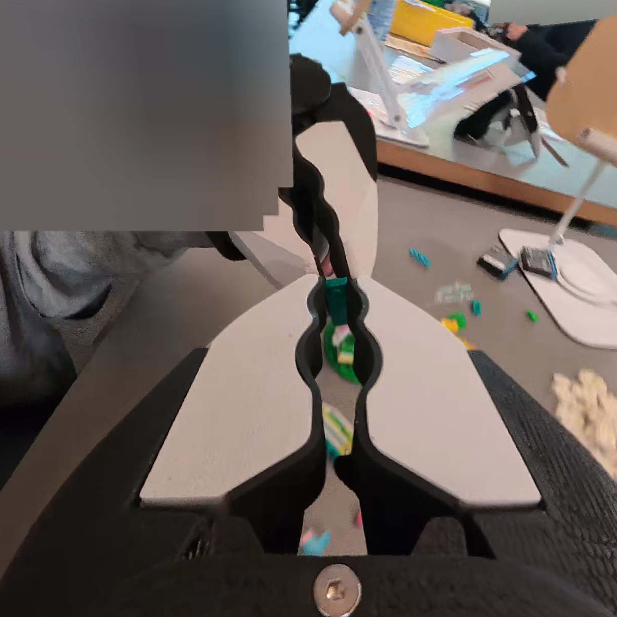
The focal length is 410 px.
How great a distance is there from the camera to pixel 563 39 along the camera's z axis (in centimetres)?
149.9

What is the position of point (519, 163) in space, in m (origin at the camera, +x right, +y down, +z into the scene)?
(0.375, -0.257, 0.694)

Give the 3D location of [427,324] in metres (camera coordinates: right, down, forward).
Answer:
(0.030, 0.004, 0.101)

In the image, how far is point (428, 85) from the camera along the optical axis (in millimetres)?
737

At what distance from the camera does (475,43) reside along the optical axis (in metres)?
1.30

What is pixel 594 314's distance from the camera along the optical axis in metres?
0.47

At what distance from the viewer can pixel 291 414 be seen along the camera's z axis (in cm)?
7.9

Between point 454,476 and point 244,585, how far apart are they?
0.117 ft

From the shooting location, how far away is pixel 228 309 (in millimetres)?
364

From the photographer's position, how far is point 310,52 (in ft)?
3.06

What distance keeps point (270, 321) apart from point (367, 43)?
1.992 feet

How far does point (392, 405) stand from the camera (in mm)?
79

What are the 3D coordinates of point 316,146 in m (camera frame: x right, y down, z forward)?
(0.005, -0.071, 0.178)

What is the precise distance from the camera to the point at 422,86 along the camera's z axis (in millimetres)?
759
